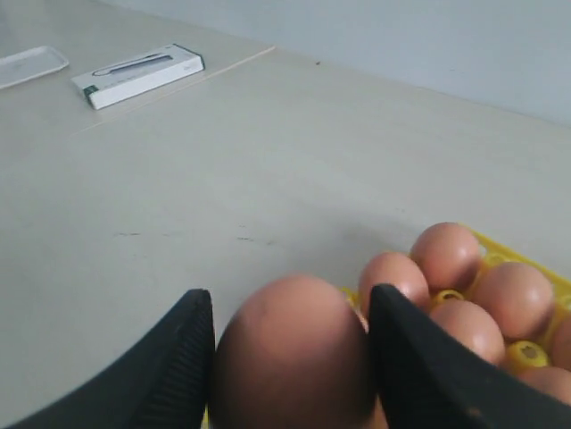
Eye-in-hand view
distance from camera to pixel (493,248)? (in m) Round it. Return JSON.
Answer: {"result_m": 0.32}
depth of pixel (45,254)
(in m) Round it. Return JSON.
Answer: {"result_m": 0.43}
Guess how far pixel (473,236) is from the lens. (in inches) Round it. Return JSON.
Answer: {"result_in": 11}
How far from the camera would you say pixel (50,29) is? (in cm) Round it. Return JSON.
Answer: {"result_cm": 108}
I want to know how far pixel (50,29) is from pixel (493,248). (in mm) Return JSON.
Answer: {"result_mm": 1142}
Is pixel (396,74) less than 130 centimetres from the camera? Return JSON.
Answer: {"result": true}
